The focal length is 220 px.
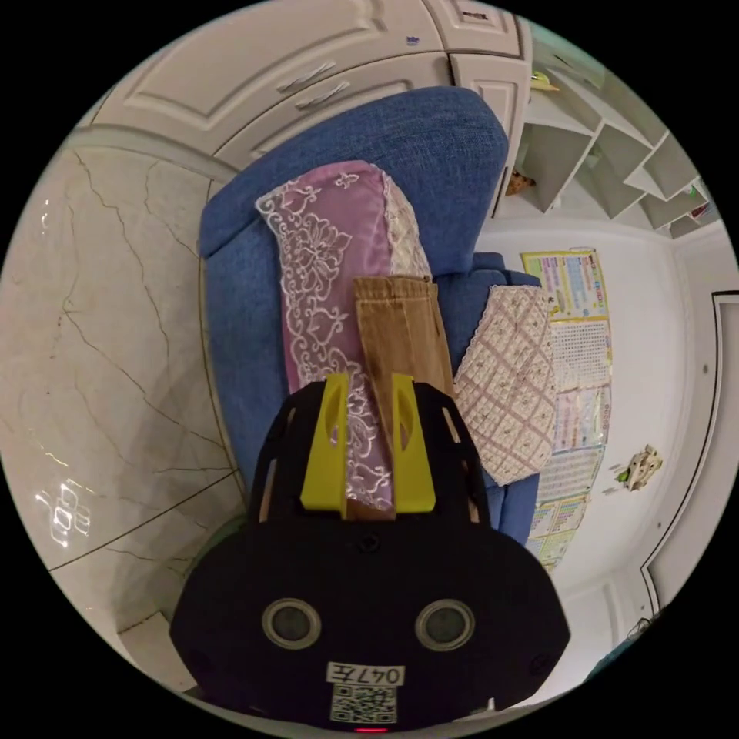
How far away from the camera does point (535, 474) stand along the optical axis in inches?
56.81

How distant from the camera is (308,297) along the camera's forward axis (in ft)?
1.230

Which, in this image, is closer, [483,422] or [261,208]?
[261,208]

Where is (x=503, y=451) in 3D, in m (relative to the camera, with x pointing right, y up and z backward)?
(0.923, -0.524, -1.339)

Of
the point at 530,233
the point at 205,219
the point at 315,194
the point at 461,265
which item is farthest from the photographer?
the point at 530,233

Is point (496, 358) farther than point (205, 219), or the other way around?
point (496, 358)

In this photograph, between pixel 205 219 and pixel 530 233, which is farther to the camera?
pixel 530 233

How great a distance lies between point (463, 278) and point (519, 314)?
45.8 cm

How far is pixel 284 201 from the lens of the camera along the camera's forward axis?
0.350 m

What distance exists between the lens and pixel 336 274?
0.357 metres

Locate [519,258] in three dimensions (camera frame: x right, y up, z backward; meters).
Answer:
(1.435, 1.171, -1.656)

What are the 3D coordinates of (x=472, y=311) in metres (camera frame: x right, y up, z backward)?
(0.611, 0.412, -1.235)

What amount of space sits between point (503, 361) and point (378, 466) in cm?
126.8

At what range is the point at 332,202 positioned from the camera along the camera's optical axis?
0.346m

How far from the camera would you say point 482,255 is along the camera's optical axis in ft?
5.029

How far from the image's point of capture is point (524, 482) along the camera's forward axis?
4.756 ft

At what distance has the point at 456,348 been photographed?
1.298 metres

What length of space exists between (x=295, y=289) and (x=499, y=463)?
1.646 meters

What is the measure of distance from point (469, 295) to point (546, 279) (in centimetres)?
125.7

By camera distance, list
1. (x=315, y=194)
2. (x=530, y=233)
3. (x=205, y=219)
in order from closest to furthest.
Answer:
(x=315, y=194)
(x=205, y=219)
(x=530, y=233)

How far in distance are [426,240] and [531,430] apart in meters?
1.440

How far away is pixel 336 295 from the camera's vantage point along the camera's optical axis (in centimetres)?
35.8

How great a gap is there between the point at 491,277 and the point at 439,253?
1.778 ft
